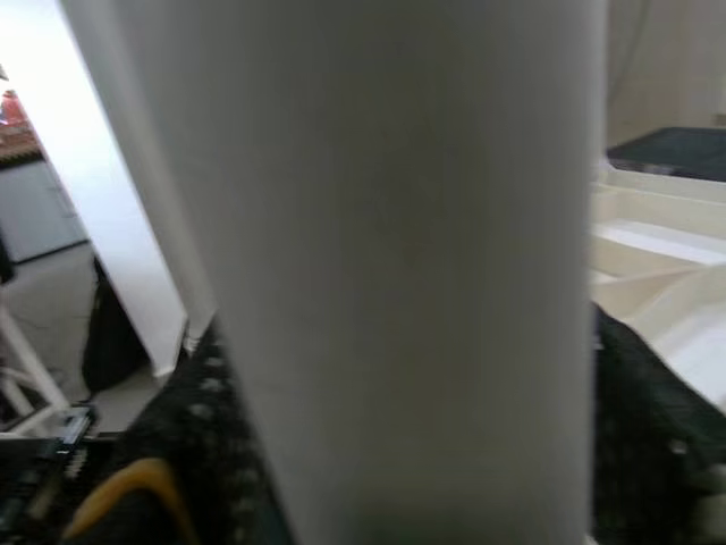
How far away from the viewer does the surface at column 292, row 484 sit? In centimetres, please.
About 6.3 centimetres.

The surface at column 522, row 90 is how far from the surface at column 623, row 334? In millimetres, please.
About 44 millimetres.

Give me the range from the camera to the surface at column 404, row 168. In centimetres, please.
About 4.8 centimetres.

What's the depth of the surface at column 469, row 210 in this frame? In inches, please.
About 2.0 inches.

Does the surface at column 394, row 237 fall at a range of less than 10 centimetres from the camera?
Yes.

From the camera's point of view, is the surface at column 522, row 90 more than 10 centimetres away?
No.

